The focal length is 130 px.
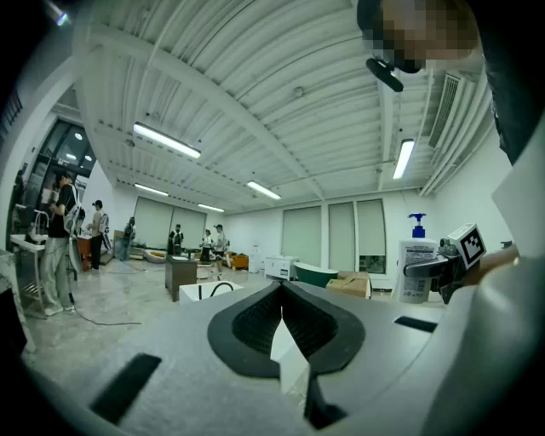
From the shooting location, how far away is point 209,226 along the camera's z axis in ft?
19.84

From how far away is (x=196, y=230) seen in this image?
218.22 inches

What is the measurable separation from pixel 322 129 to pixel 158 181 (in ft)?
16.35

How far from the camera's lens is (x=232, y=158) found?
8.261ft

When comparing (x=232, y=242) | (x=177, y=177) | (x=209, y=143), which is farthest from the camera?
(x=232, y=242)

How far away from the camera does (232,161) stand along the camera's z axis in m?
2.61

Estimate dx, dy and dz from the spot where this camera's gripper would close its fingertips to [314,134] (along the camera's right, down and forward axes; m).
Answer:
(0.601, -1.391, 1.695)

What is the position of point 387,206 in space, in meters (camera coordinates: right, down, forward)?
(3.120, -0.336, 2.974)

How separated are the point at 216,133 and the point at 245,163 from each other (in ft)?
3.11

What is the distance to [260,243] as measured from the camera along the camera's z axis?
5214 millimetres

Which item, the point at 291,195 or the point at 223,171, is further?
the point at 291,195

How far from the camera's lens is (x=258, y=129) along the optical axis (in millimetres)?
1624

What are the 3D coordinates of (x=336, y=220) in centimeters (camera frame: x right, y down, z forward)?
(188.1, 5.5, 380.4)

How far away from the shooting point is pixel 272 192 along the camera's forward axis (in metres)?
3.36

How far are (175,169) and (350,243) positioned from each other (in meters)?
5.30

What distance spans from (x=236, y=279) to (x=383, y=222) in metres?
4.65

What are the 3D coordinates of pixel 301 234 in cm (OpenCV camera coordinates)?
(87.7, 56.4, 437.9)

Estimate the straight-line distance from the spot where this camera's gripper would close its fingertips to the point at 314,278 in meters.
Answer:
3.47

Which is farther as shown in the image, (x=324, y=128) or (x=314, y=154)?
(x=314, y=154)

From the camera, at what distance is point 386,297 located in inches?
88.28

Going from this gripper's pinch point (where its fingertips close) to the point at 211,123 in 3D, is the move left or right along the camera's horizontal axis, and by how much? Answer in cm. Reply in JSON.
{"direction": "left", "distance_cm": 100.5}

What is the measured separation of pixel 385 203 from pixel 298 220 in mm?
2821

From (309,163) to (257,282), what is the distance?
11.537 ft

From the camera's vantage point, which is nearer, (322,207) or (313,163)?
(313,163)

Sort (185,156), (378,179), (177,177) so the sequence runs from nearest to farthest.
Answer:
(185,156)
(378,179)
(177,177)

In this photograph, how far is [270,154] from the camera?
237.3cm

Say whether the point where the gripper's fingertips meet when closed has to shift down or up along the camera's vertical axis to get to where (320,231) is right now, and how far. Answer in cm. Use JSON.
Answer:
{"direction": "down", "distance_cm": 36.5}
